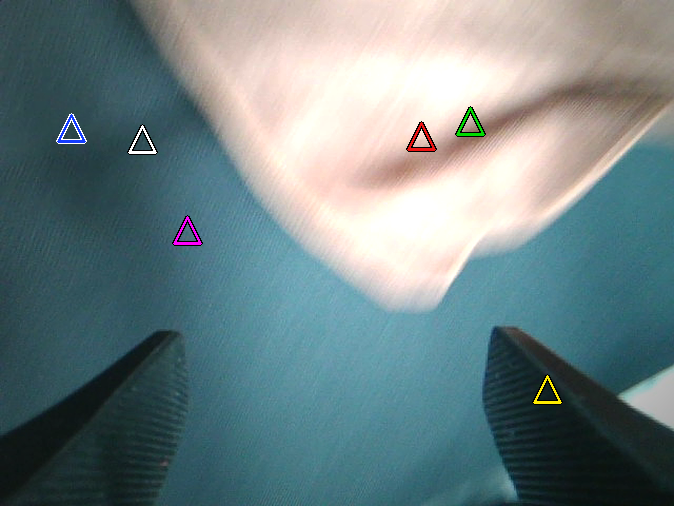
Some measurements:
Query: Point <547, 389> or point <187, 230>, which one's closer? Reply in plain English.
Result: Point <547, 389> is nearer the lens.
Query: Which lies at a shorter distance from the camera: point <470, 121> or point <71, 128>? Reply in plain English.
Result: Point <71, 128>.
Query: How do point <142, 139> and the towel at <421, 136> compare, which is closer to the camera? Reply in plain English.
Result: Point <142, 139> is in front.
